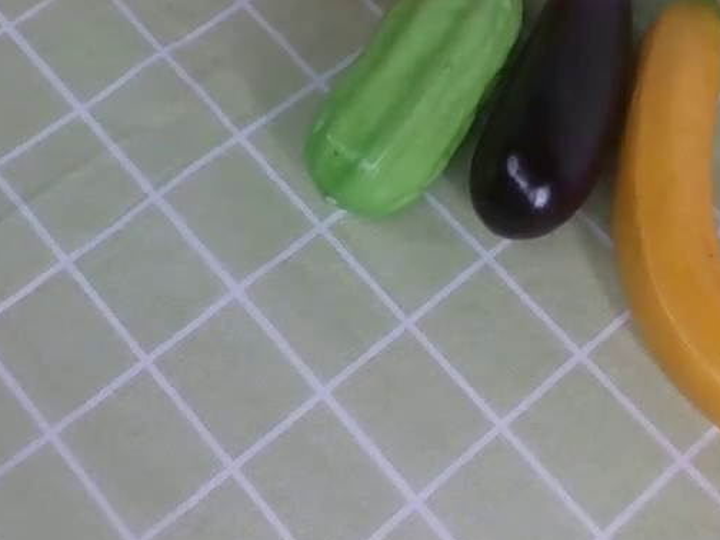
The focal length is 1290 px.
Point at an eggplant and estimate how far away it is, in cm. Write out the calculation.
Location: (557, 105)
Opposite edges: (518, 46), (627, 100)
Apparent size = √((627 - 518)² + (100 - 46)²) = 122 px
Physical size ≈ 4.4 cm
Depth = focal length · physical size / apparent size = 1290 · 4.4 / 122 = 46.5 cm
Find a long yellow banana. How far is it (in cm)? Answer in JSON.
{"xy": [709, 343], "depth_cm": 42.9}
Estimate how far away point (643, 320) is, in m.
0.448
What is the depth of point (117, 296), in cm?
45.9
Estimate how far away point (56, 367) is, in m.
0.447
